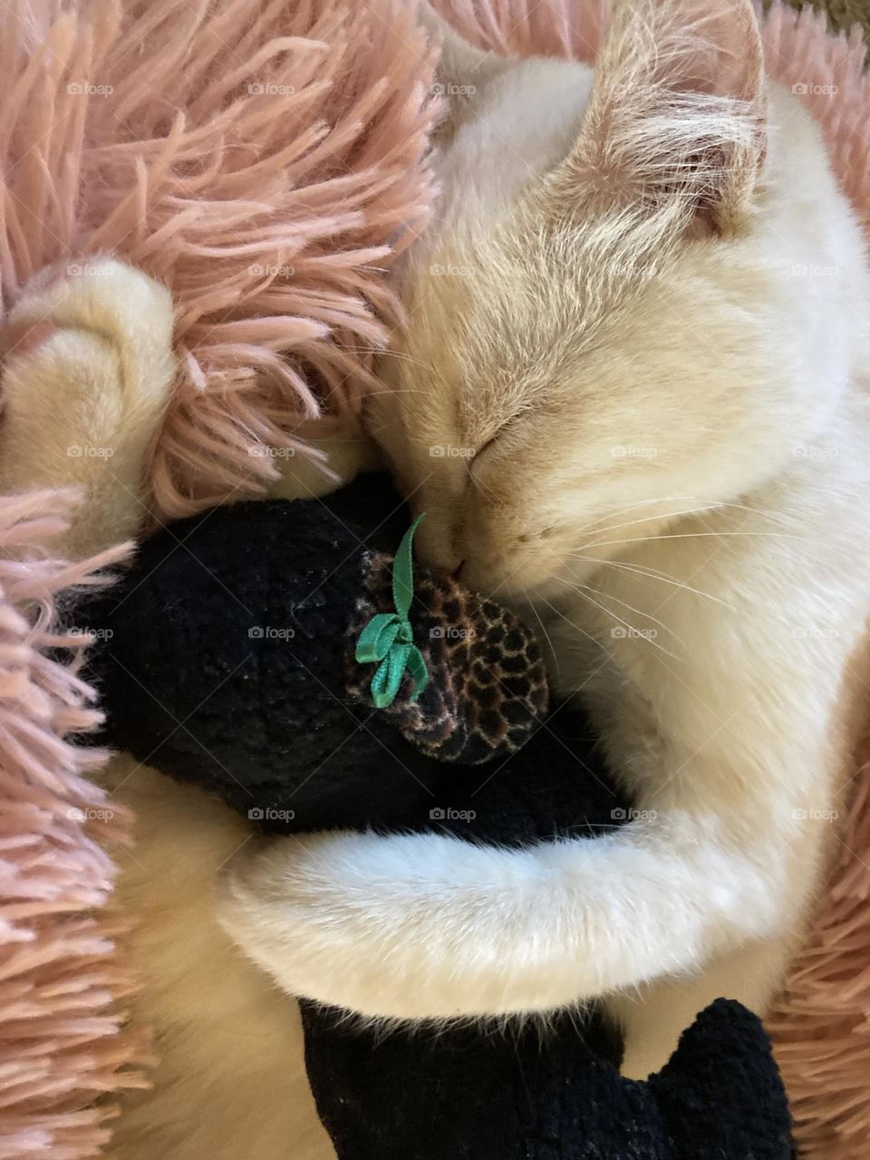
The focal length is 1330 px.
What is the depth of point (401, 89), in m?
0.288
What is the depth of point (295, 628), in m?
0.250
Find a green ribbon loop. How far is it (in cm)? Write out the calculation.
Pixel: (396, 633)
Edges: (384, 708), (419, 515)
Size in the image = √((419 - 384)² + (708 - 515)²) = 196 px
True size ≈ 3.7 cm
Distance from the camera = focal length · true size / size in the image = 1330 · 3.7 / 196 = 25.1 cm
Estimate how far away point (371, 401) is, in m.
0.303
